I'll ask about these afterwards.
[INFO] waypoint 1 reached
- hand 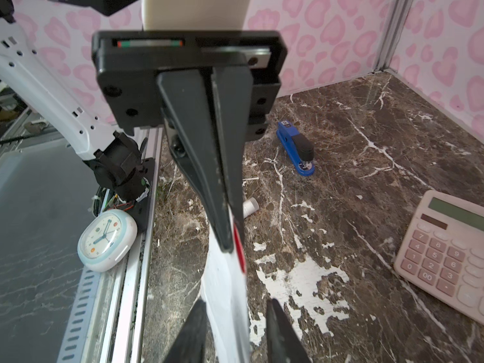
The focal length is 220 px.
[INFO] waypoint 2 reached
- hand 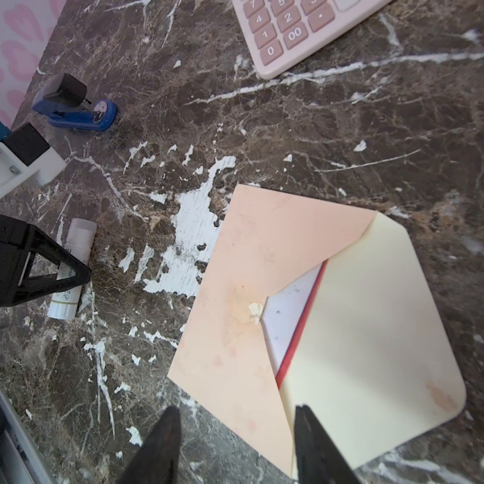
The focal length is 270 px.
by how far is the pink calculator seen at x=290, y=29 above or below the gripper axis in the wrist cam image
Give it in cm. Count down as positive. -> -13.4
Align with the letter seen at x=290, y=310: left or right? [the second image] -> right
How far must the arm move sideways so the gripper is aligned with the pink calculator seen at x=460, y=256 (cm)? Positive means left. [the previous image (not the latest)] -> -32.7
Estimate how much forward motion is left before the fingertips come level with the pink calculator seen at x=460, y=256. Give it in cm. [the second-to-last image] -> 16.0
